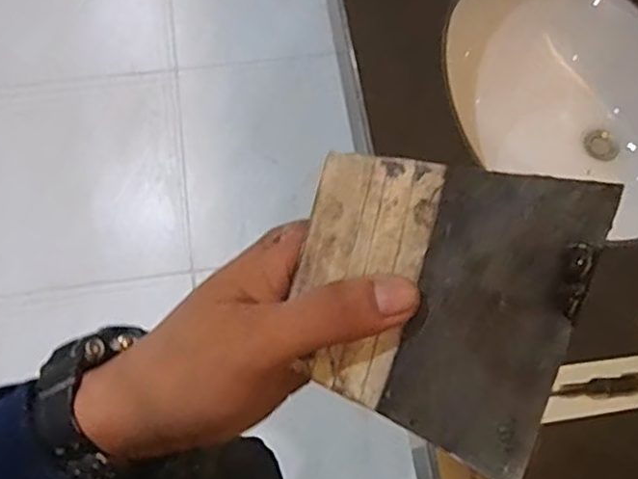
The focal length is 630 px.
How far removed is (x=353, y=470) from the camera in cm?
139.4

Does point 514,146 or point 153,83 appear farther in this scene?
point 153,83

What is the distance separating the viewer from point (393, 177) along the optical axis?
0.739 ft

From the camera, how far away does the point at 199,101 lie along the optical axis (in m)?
1.774

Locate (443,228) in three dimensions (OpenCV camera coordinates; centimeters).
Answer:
(4.5, -0.4, 22.5)

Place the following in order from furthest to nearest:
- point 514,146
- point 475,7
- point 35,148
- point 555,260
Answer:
point 35,148 → point 514,146 → point 475,7 → point 555,260

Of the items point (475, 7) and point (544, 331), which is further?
point (475, 7)

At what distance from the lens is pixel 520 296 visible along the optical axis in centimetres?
22.0

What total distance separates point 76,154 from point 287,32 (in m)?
0.693

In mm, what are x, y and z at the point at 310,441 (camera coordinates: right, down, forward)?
(-18, 446, 1381)

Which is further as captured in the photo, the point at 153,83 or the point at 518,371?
the point at 153,83

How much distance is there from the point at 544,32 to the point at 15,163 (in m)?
1.438

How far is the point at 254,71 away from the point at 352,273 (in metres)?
1.649

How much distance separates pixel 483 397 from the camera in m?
0.225

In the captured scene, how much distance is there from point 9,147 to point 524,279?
1826mm

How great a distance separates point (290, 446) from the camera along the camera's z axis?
4.495 ft

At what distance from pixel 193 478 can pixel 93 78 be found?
1.662m

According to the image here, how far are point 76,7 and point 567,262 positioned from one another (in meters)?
2.004

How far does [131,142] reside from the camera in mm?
1728

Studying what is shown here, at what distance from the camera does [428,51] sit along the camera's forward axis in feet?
3.026

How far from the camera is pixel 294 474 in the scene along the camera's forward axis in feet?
4.501

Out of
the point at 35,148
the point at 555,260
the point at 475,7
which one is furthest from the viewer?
the point at 35,148

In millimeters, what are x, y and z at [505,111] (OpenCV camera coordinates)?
(299, -205, 1003)
